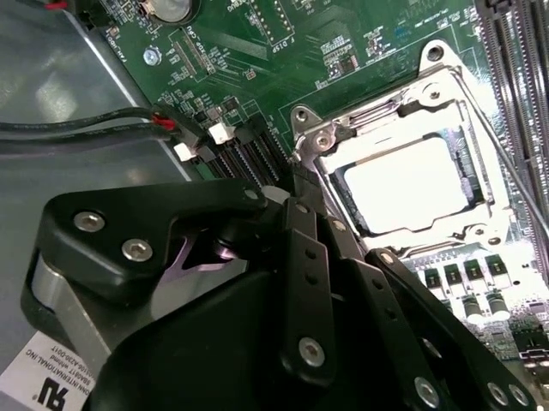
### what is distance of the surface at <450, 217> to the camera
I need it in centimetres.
About 15.0 cm from the camera.

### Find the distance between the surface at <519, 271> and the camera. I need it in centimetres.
About 16.7 cm.

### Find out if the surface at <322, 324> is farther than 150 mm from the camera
no

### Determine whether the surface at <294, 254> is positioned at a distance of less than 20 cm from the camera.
yes

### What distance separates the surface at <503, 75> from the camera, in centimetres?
Maybe 12.1 cm.

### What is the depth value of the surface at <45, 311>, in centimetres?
Somewhere near 7.5 cm.

